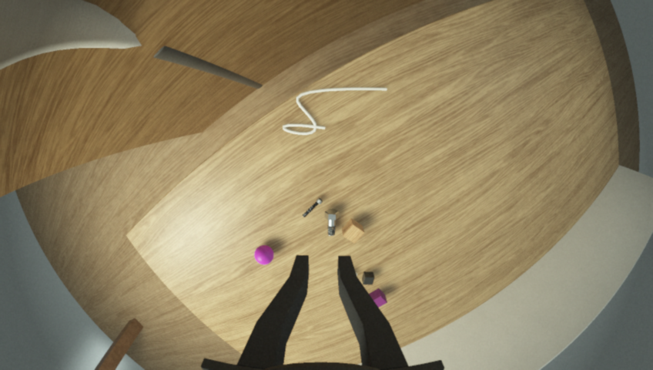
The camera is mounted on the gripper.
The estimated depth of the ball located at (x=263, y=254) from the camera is 18.2in.
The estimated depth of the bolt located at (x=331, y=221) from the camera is 18.1in.
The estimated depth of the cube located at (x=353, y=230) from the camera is 17.9in.
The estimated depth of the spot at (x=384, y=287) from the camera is 21.2in.
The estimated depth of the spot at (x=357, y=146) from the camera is 17.3in.
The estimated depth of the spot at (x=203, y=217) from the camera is 18.9in.
